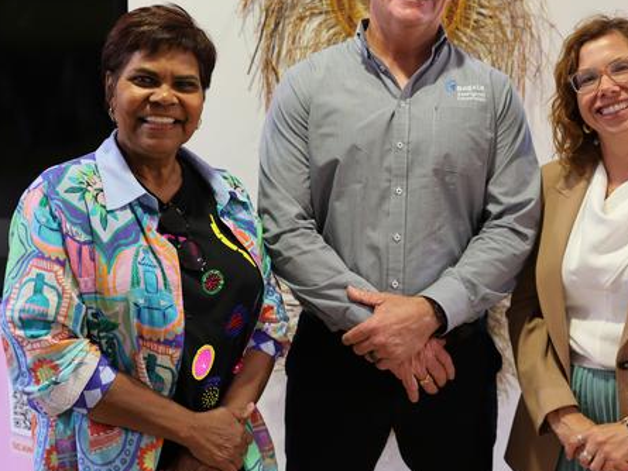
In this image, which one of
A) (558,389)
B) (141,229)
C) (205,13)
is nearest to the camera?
(141,229)

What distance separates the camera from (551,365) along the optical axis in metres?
1.66

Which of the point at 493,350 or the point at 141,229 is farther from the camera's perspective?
the point at 493,350

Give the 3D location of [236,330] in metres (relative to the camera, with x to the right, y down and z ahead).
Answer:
(-0.14, 0.17, 1.46)

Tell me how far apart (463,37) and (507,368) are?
1112 millimetres

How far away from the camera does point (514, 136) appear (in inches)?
71.3

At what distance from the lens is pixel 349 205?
5.85 ft

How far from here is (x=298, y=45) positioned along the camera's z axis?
256 cm

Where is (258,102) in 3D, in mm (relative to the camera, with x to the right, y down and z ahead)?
(-175, -425, 2577)

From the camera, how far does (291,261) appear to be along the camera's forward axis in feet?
5.66

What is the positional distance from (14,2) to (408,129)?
1.58m

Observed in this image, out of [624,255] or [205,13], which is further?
[205,13]

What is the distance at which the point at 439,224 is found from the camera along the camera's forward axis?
1.77 meters

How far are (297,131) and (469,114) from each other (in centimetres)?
39

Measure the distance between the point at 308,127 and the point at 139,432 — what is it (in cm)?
77

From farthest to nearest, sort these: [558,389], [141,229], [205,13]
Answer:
[205,13]
[558,389]
[141,229]

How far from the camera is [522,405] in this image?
5.82ft

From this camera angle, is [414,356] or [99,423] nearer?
[99,423]

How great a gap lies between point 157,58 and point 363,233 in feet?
2.05

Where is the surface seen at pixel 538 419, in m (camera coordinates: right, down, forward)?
(0.46, 0.38, 1.65)

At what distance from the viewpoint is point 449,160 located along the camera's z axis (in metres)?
1.76

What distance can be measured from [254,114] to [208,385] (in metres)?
1.31

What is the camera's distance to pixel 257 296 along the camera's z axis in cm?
148
